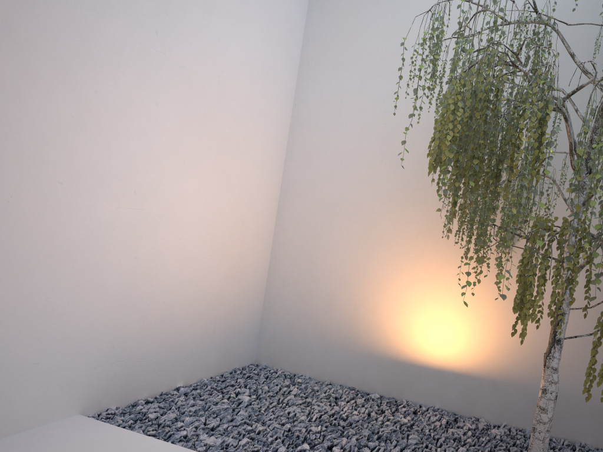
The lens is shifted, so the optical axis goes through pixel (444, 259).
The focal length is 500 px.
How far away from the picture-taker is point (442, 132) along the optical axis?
2.01m

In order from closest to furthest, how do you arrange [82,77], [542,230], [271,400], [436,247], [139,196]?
[542,230] < [82,77] < [139,196] < [271,400] < [436,247]

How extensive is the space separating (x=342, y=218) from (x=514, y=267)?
1400 mm

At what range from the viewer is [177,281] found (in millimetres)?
3145

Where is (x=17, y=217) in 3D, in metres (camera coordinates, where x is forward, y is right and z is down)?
(2.20, -1.89, -0.19)

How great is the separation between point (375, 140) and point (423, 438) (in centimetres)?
218

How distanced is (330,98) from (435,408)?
2.52 m

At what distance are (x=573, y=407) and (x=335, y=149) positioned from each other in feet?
8.59

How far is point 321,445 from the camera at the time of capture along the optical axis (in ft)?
9.07

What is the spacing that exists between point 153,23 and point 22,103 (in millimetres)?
843

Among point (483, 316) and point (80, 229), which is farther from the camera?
point (483, 316)

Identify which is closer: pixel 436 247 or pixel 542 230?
pixel 542 230

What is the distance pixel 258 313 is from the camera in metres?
4.01

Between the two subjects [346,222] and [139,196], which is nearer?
[139,196]

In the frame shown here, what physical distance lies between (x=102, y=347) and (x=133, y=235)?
63cm

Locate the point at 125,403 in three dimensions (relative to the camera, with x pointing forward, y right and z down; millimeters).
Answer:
(2925, -1846, 851)

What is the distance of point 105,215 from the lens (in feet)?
8.53

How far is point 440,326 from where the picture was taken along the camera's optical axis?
364 centimetres

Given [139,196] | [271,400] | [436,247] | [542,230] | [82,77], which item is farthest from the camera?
[436,247]

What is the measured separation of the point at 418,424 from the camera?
10.8ft

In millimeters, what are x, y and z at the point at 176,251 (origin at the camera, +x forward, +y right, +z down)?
(3093, -1654, -53)

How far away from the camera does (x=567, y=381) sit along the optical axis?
133 inches

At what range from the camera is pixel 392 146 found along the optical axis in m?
3.74
